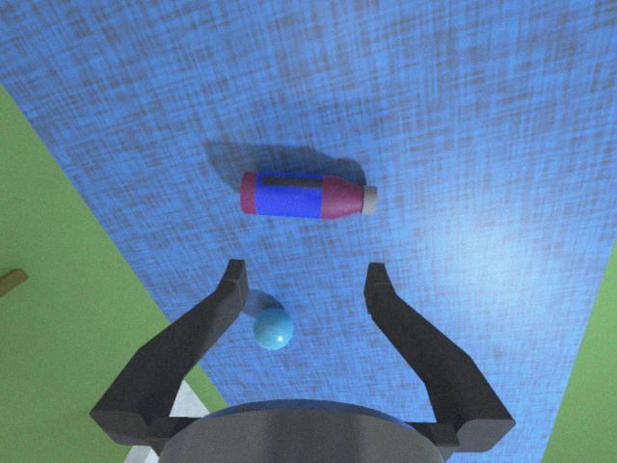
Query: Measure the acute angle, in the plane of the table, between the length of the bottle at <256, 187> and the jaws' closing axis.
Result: 0 degrees.
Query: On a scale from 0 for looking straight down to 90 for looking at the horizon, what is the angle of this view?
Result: 31 degrees.
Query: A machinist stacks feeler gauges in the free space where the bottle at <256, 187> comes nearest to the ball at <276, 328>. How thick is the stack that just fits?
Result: 15.4 cm.
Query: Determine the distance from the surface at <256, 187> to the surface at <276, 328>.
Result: 19.9 cm.
